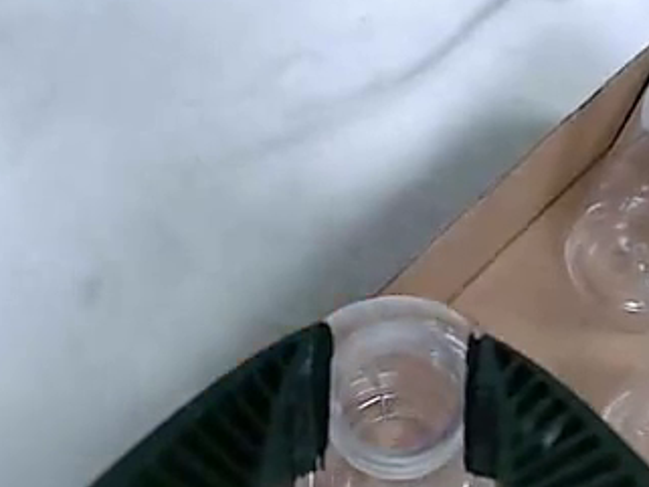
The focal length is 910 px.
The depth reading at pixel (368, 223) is 26.8cm.
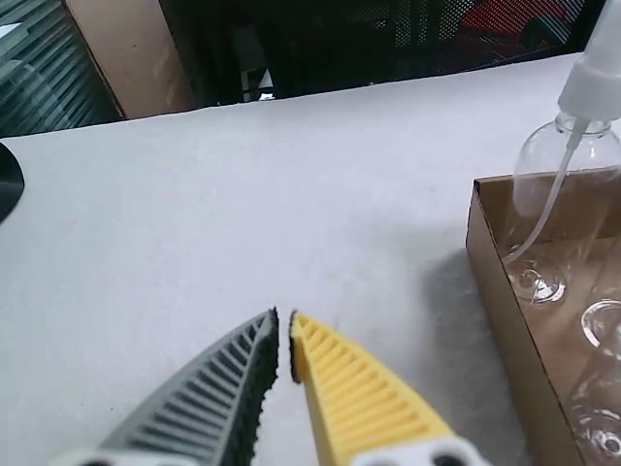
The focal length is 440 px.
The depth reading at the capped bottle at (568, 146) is 17.7cm.
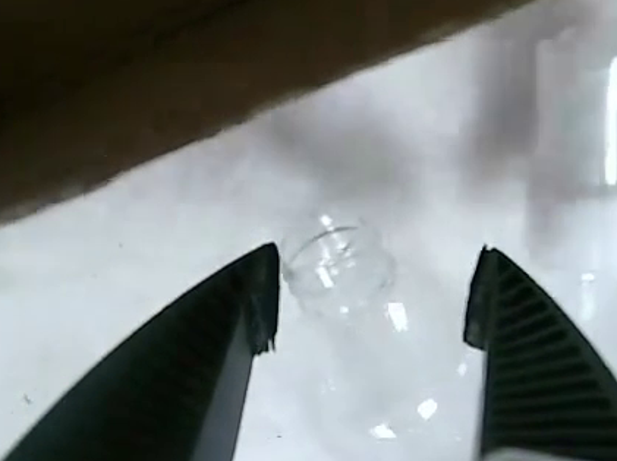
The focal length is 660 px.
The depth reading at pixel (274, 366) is 17.4cm.
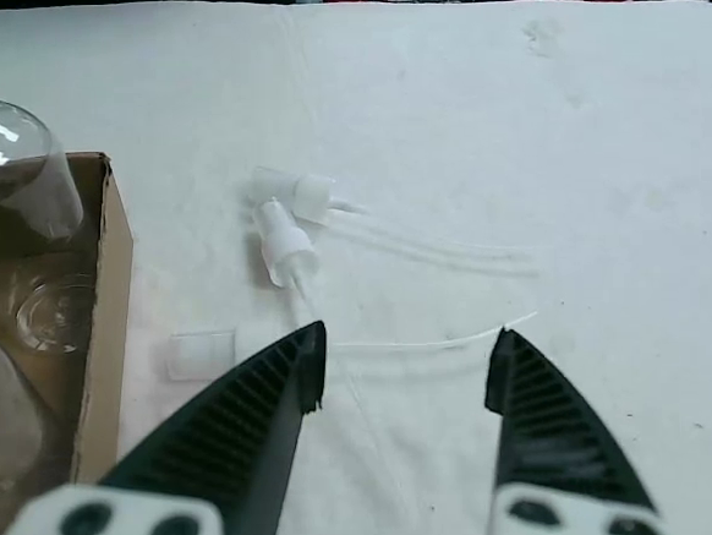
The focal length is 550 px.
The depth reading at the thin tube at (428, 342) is 23.7cm.
